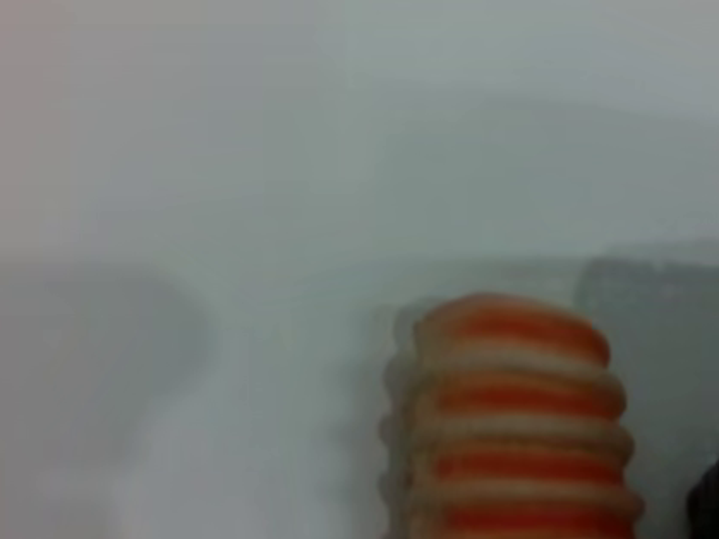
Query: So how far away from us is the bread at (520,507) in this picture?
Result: 0.240 m
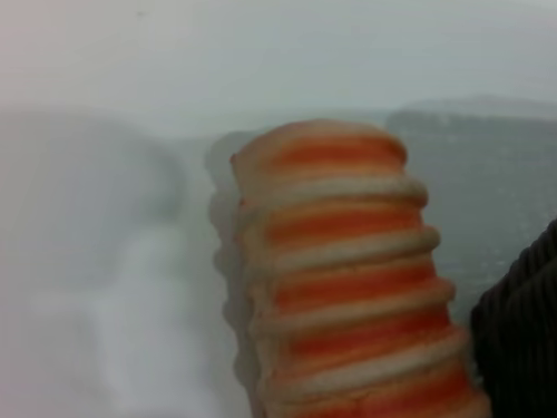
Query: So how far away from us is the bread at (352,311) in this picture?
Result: 0.167 m
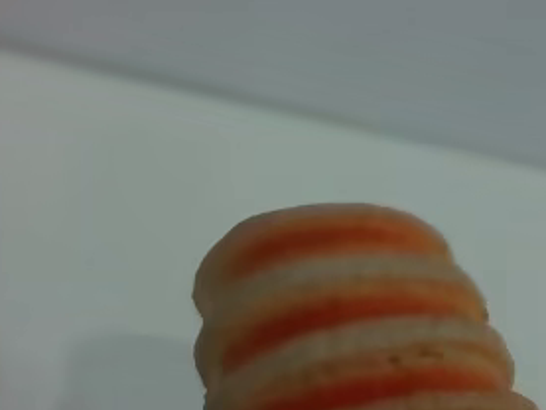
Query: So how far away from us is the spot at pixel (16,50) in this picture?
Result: 0.415 m
